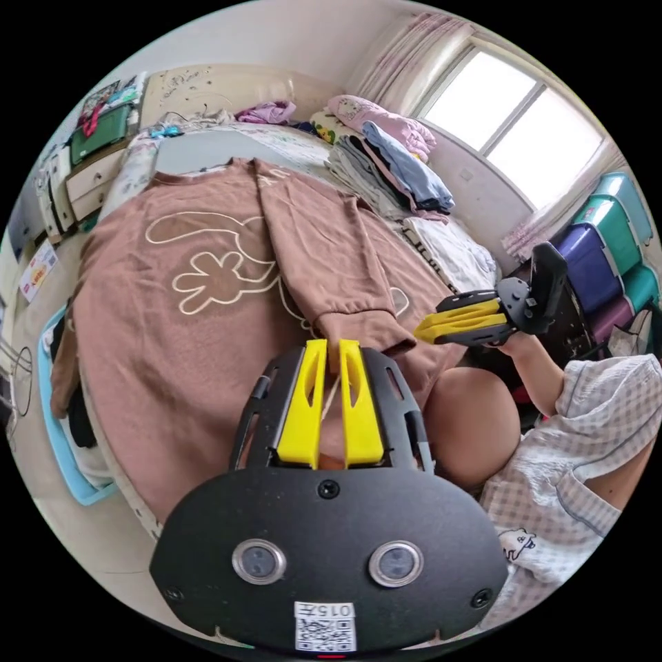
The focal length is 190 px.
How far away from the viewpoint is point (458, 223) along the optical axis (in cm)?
135.3

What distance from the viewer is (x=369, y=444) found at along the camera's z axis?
64mm

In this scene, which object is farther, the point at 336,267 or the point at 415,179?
the point at 415,179

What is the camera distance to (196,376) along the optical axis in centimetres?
17.0

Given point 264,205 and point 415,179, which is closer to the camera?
point 264,205

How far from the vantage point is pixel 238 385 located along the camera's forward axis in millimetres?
187

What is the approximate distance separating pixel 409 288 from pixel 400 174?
1.849 ft

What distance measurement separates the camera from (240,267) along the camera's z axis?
0.26 m

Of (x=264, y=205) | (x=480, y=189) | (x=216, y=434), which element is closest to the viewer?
(x=216, y=434)

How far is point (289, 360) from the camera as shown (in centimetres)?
10.0

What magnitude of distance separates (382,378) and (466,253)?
0.86 m

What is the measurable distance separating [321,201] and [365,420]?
533 millimetres

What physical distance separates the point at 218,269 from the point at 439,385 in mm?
390

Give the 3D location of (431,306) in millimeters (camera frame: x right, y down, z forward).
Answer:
(212, -66, 388)

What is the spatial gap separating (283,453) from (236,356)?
16.9 centimetres

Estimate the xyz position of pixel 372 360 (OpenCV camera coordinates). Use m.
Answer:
(0.020, 0.013, 0.100)

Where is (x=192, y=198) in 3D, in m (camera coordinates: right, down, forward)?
(-0.311, -0.304, 0.289)

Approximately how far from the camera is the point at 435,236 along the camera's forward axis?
23.23 inches

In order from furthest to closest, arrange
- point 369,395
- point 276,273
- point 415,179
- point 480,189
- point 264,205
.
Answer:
point 480,189, point 415,179, point 264,205, point 276,273, point 369,395

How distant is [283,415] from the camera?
0.07m

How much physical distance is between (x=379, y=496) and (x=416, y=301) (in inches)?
15.35

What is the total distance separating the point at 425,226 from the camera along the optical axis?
0.59 metres

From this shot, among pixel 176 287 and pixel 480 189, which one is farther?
pixel 480 189
